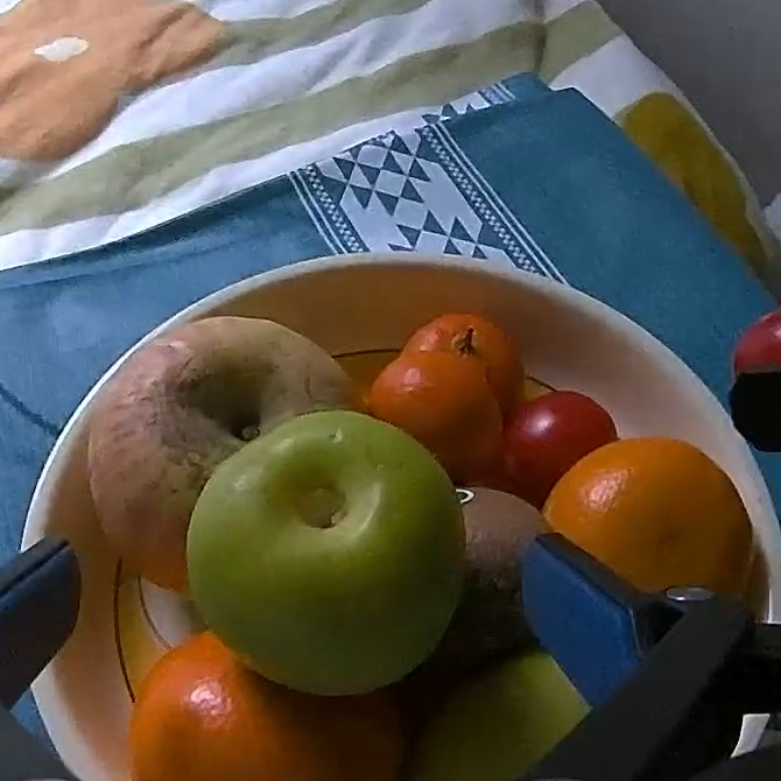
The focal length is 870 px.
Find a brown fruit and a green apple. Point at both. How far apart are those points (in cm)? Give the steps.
Brown fruit: pixel (202, 391), depth ≈ 20.4 cm
Green apple: pixel (325, 537), depth ≈ 14.8 cm
Gap across the image ≈ 3.6 cm
Depth gap = 20.4 - 14.8 = 5.6 cm
Total distance = sqrt(gap across the image^2 + depth gap^2) = sqrt(3.6^2 + 5.6^2) = 6.7 cm
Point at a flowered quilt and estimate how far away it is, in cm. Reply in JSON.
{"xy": [60, 60], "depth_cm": 75.6}
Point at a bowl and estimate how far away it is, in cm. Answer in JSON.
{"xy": [358, 307], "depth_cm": 27.7}
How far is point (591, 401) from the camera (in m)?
0.243
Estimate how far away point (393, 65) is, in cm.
71.6
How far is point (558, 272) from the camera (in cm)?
31.6
